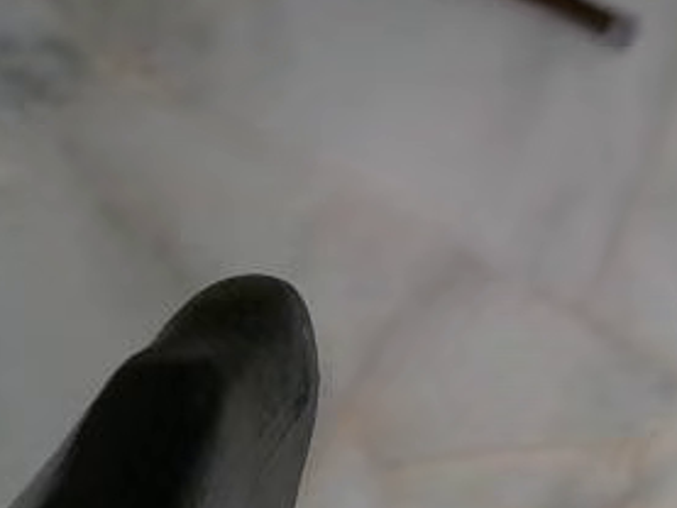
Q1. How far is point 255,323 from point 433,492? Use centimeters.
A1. Estimated: 60.4 cm.

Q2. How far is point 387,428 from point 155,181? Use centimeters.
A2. Estimated: 27.5 cm.

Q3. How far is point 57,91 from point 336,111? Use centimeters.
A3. Estimated: 23.5 cm.

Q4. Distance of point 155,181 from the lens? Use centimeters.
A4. Its depth is about 80.1 cm.

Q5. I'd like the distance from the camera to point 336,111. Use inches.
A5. 30.7 in from the camera.

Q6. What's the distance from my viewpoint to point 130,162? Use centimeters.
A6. Around 81.2 cm.

